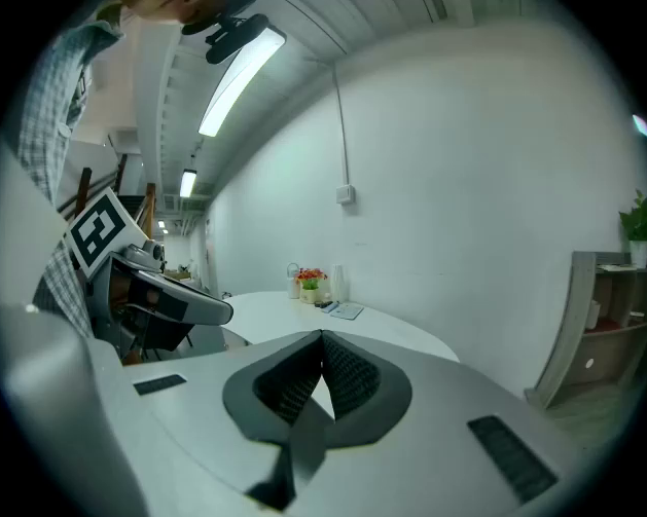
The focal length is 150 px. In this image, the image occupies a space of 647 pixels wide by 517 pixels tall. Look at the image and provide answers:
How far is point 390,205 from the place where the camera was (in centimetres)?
66.7

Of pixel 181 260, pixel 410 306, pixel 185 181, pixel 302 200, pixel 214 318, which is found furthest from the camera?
pixel 181 260

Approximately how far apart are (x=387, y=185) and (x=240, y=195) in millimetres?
1835

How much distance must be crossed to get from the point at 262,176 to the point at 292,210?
0.67 metres

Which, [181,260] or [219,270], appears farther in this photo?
[181,260]

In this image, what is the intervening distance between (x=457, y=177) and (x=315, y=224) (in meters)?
0.78

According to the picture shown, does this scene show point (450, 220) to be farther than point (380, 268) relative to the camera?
No

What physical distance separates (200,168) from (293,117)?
2.30m

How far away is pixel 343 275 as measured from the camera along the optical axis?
828 mm

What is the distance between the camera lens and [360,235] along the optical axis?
77.8 centimetres

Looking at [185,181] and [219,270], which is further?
[219,270]

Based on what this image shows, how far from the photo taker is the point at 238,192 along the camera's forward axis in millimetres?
1851

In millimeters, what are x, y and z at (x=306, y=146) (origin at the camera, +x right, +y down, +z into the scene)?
(-128, -826, 1002)

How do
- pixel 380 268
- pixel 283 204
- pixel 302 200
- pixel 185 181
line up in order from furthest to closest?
pixel 185 181, pixel 283 204, pixel 302 200, pixel 380 268

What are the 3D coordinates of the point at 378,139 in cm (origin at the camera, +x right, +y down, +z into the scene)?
(28.2, -61.7, 66.8)

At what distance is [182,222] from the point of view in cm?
399.6

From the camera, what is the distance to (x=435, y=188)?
53.2cm

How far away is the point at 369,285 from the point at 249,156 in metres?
2.02

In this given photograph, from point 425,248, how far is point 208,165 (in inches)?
132.59

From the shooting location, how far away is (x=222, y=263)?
2424mm

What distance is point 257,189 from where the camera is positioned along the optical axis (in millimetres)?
1474

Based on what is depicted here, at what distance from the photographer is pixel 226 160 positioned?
2.16m

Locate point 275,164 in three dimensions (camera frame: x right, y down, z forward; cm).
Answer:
(-43.8, -85.0, 126.0)
